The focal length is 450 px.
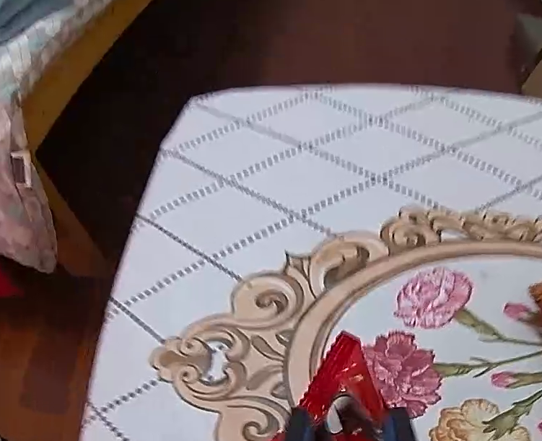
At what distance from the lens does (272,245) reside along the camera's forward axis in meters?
0.27

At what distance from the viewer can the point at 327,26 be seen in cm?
131.6

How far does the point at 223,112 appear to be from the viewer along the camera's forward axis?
35.8 cm

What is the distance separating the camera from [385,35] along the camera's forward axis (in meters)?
1.25

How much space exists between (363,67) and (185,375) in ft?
3.54

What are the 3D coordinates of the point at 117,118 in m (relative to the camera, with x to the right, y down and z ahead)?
(-0.420, -0.286, 1.136)

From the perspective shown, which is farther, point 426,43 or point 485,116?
point 426,43

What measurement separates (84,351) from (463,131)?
2.264 ft

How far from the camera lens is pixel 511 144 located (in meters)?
0.30

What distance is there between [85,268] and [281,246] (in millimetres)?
631

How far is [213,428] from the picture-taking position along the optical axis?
0.20m

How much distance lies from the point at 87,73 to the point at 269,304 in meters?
0.69

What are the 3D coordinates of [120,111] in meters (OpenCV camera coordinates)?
(-0.418, -0.310, 1.156)

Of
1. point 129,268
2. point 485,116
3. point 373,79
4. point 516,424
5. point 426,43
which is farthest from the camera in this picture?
point 426,43

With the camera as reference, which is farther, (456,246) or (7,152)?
(7,152)

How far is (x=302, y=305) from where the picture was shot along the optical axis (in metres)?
0.24

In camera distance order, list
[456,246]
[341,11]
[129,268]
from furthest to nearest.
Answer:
1. [341,11]
2. [129,268]
3. [456,246]

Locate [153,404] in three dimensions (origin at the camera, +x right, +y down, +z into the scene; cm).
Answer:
(-6.5, 9.3, 21.3)

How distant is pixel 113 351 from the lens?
0.24 metres

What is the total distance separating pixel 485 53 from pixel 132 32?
47.63 inches

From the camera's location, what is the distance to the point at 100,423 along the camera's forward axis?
8.27 inches

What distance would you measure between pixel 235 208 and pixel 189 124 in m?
0.11
